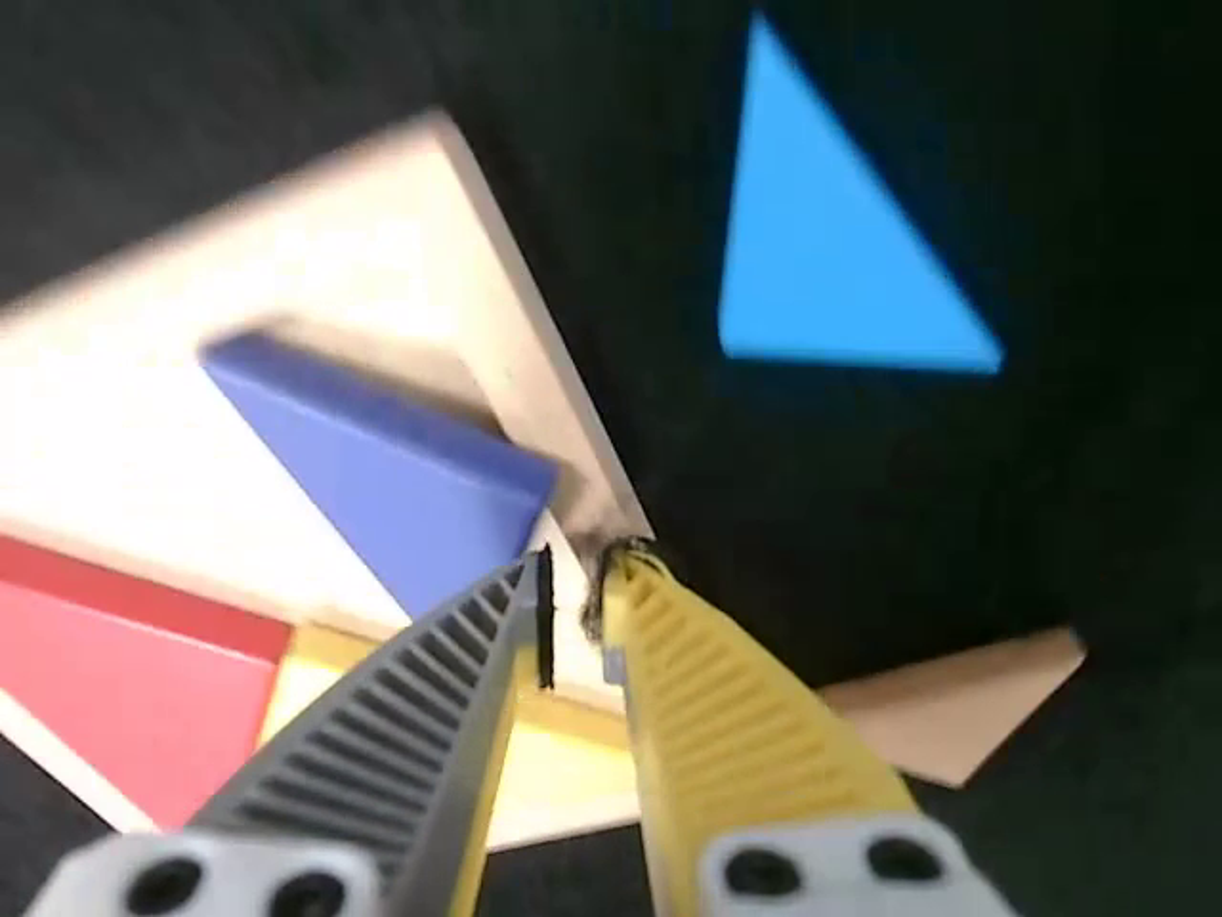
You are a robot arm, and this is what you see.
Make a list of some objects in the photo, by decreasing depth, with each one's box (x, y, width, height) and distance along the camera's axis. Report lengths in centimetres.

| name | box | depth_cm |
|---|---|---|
| wooden block | [262, 625, 378, 221] | 14.6 |
| red puzzle block | [0, 537, 290, 290] | 14.2 |
| wooden block | [821, 629, 264, 158] | 13.9 |
| blue triangle block | [202, 332, 356, 285] | 11.3 |
| blue triangle block | [720, 13, 282, 360] | 10.0 |

